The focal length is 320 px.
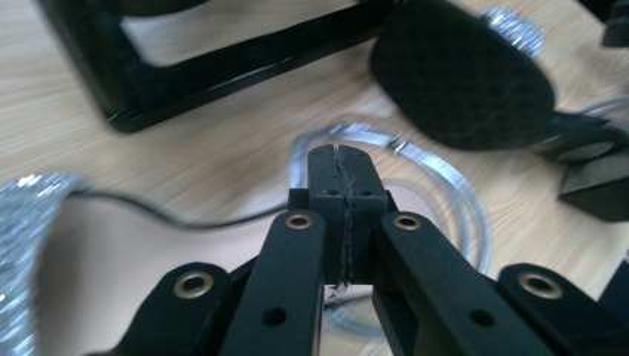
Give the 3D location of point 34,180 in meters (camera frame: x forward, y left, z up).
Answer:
(0.164, 0.143, -0.002)

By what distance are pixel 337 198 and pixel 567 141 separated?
8.94 inches

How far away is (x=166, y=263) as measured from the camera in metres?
0.17

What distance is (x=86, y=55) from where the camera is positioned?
0.623 ft

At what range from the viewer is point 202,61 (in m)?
0.21

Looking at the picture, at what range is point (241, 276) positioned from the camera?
0.226 ft

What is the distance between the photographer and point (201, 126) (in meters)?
0.20

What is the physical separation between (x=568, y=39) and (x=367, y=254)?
0.43 m

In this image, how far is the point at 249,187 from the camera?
19.6 centimetres

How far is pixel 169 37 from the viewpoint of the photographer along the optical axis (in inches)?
8.86

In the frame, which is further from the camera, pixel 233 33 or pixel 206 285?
pixel 233 33

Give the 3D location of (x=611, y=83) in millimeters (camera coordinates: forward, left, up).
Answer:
(348, -326, 102)

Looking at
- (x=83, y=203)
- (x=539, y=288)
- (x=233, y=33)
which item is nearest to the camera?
(x=539, y=288)

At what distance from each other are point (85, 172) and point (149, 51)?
9.4 centimetres

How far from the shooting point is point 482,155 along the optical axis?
256mm

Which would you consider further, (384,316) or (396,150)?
(396,150)

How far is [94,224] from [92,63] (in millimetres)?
97
